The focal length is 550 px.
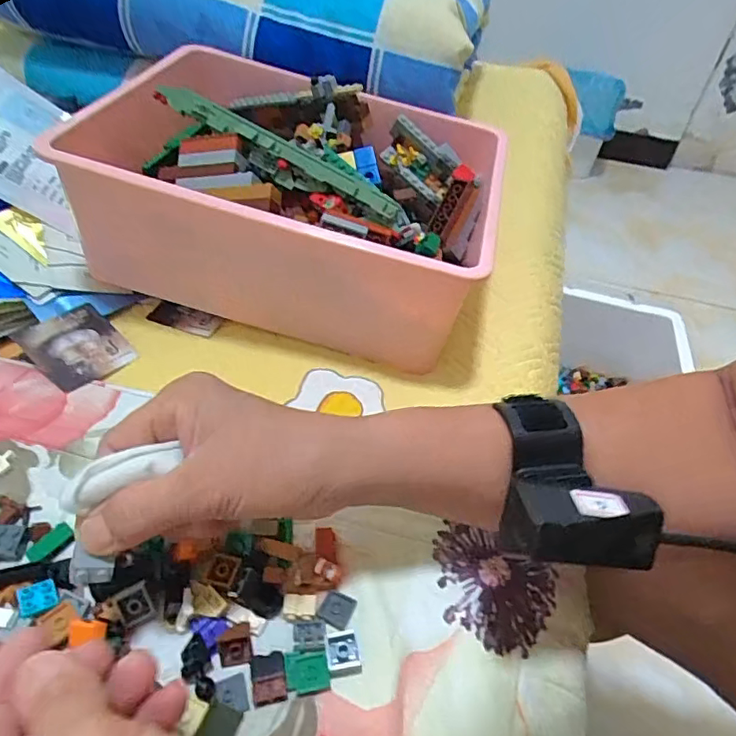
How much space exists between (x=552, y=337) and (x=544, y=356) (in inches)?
1.39

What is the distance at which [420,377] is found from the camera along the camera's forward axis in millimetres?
422

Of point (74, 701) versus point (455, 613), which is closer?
point (74, 701)

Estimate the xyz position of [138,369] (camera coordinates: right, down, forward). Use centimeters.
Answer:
(-16.8, 0.1, 40.1)

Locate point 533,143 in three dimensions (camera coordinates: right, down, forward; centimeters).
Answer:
(31.1, -42.3, 103.3)

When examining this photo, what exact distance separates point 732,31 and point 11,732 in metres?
2.096

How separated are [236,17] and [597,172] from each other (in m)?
1.510

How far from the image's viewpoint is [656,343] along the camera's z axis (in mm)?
1083

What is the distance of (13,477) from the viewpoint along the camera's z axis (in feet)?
1.073

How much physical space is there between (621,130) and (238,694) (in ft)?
6.196

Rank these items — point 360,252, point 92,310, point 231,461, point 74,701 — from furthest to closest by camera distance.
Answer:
point 92,310, point 360,252, point 231,461, point 74,701

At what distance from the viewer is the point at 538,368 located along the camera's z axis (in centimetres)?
44.2

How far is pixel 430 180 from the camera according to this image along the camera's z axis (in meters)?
0.460

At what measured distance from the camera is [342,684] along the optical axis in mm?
258

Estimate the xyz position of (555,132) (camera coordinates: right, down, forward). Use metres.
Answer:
(0.361, -0.451, 1.053)

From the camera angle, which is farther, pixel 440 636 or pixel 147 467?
pixel 440 636

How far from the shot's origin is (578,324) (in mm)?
1073

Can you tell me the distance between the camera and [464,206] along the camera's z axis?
421 mm

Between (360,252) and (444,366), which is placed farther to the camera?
(444,366)

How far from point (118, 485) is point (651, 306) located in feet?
3.055

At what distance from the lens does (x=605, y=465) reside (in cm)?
26.0

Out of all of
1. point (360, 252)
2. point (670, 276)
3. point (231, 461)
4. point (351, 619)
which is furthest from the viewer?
point (670, 276)

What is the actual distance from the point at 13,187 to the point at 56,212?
1.29 inches
